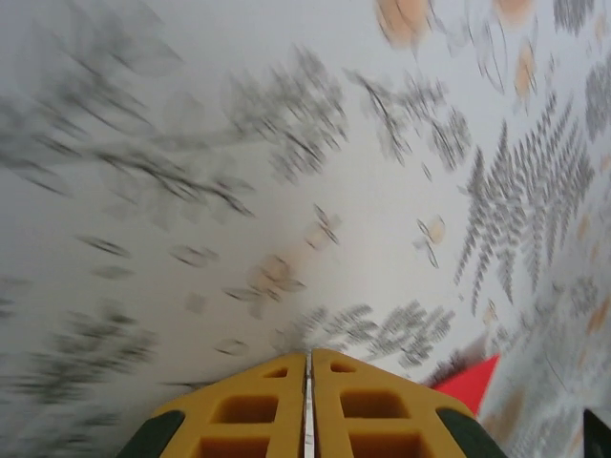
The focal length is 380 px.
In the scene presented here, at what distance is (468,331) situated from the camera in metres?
0.160

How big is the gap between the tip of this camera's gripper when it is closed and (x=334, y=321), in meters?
0.014

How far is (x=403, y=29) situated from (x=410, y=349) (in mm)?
100

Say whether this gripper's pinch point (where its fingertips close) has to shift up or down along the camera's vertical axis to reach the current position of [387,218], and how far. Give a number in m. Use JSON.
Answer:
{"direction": "up", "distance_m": 0.038}

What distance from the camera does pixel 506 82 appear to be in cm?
12.9

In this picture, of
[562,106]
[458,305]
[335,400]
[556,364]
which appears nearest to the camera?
[335,400]

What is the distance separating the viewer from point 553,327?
0.255m

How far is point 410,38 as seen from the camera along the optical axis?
0.301 feet

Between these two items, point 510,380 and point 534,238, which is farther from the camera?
point 510,380

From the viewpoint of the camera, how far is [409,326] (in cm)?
12.6

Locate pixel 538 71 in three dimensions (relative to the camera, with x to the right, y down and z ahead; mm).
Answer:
(91, -61, 143)

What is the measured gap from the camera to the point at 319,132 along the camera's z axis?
0.081m

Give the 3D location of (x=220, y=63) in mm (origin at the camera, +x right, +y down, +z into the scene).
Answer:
(-14, -28, 63)

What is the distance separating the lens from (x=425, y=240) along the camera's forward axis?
0.119 meters

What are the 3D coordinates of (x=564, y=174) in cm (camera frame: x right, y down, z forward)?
(13.6, -2.9, 19.3)

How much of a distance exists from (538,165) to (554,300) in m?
0.118

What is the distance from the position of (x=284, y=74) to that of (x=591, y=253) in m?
0.302

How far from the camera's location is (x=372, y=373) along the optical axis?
77mm

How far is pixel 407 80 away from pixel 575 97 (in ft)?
0.434

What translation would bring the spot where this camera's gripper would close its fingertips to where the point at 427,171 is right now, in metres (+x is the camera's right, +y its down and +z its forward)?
(0.035, -0.052, 0.017)

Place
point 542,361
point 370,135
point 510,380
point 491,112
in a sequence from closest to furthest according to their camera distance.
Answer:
point 370,135 < point 491,112 < point 510,380 < point 542,361

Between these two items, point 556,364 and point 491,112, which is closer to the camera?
point 491,112

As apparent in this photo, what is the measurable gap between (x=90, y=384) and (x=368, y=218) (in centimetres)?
7.0

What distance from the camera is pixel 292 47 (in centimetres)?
7.1

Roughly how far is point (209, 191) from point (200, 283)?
0.018 m

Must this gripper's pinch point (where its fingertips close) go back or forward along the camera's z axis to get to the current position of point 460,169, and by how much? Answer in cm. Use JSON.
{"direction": "forward", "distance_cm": 2.9}

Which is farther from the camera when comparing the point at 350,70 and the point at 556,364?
the point at 556,364
